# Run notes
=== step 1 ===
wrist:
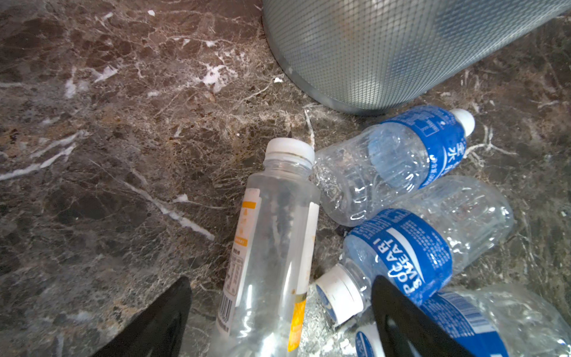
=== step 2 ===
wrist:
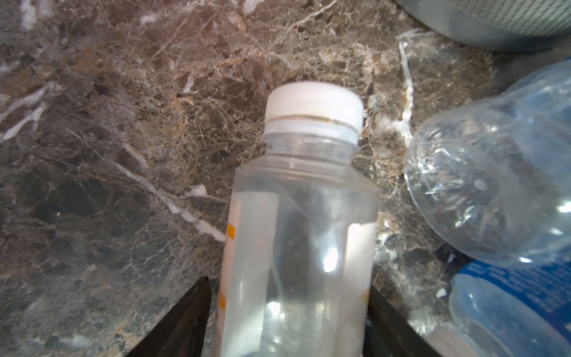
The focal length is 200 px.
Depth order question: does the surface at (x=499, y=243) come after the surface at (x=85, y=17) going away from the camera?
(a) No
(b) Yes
(a) No
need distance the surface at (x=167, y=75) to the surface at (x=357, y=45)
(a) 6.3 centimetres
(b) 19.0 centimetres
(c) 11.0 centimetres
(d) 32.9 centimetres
(c) 11.0 centimetres
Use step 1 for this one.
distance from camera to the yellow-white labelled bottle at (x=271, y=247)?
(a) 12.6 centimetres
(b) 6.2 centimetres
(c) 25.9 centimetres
(a) 12.6 centimetres
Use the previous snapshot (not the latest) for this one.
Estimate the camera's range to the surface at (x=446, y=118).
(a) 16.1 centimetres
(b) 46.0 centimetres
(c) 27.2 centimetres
(a) 16.1 centimetres
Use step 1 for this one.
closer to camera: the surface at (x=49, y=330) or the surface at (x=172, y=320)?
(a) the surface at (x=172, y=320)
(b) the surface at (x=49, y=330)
(a) the surface at (x=172, y=320)
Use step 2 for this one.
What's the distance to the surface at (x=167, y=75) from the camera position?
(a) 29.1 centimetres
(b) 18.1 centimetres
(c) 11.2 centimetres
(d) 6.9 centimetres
(c) 11.2 centimetres
